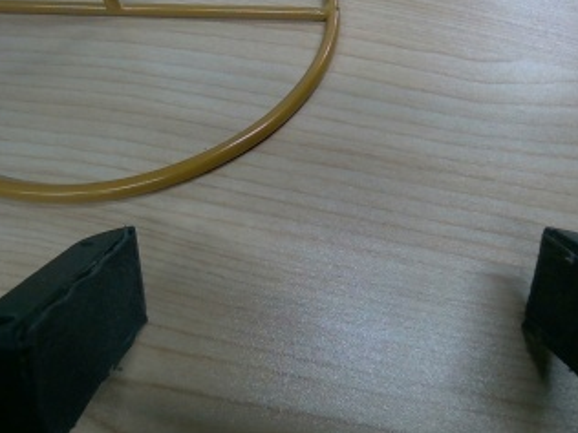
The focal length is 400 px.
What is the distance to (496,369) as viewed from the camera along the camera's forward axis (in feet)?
0.359

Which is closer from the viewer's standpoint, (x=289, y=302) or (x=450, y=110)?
(x=289, y=302)

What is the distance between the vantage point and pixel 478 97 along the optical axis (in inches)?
6.16

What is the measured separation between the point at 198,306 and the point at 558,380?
104 mm

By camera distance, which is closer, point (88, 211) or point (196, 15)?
point (88, 211)

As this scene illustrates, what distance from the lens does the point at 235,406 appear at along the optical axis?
107 mm

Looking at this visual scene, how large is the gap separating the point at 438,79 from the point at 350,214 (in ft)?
0.245

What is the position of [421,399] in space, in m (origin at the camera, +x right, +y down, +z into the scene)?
(0.036, 0.050, 0.107)

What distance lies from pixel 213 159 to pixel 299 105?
4.0 cm

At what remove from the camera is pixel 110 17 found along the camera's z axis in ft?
0.603

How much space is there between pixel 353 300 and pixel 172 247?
60mm

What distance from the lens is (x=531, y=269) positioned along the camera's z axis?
123 mm

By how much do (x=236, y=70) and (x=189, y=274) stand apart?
8.9cm

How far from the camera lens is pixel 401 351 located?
11.3cm

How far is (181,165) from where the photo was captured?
0.456 feet

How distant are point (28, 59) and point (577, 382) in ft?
0.737

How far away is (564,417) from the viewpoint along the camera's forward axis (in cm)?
10.3

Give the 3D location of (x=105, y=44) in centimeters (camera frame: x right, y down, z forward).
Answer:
(-8.0, -7.5, 17.5)

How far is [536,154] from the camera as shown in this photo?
0.469 ft

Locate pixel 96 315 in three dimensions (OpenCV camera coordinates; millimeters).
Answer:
(-36, 18, 74)
